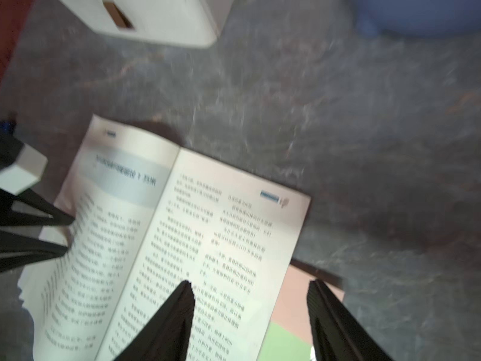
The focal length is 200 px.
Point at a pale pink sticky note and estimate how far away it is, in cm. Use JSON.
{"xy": [289, 316], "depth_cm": 20.3}
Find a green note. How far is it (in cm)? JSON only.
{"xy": [283, 346], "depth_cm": 20.0}
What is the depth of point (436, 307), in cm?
17.8
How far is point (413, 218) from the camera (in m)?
0.195
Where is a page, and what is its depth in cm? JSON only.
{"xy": [223, 232], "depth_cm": 23.3}
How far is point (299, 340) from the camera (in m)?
0.197
